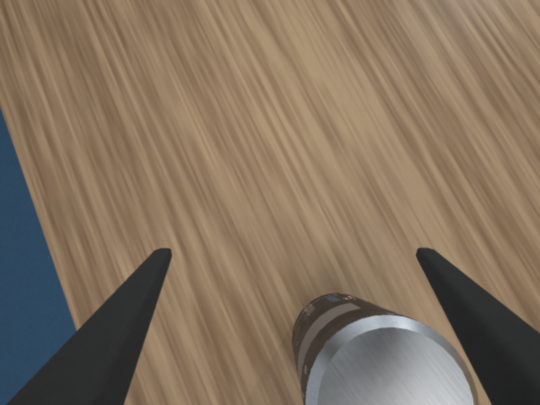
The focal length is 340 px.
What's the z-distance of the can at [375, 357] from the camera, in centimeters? 12.9 centimeters or so.
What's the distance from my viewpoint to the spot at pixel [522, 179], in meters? Its depth is about 0.265 meters.
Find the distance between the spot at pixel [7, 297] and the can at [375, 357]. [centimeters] Roughly 119.1 centimeters in a straight line.
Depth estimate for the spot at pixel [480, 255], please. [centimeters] Around 25.5 centimeters.
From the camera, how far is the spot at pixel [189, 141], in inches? It's 10.9 inches away.
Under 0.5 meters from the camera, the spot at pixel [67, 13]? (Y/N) Y
